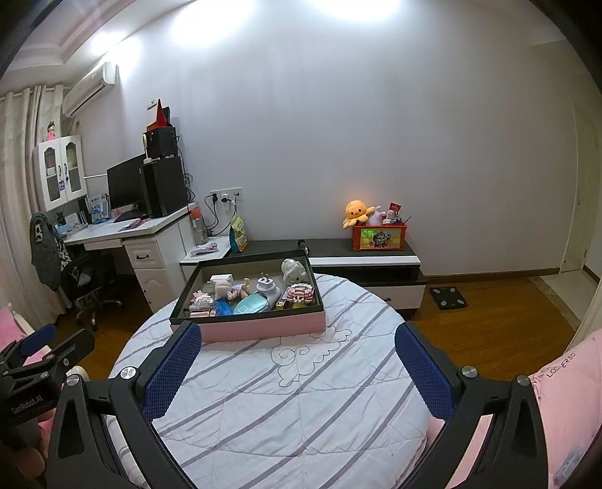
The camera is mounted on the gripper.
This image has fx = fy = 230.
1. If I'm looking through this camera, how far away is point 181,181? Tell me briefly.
In camera coordinates, point 181,181 has a depth of 142 cm.
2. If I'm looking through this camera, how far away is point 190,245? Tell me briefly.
In camera coordinates, point 190,245 has a depth of 151 cm.
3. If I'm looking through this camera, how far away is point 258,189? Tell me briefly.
In camera coordinates, point 258,189 has a depth of 151 cm.
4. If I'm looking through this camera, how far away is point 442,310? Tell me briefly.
In camera coordinates, point 442,310 has a depth of 136 cm.
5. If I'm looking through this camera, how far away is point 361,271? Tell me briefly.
In camera coordinates, point 361,271 has a depth of 130 cm.
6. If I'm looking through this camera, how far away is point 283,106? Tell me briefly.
In camera coordinates, point 283,106 has a depth of 125 cm.
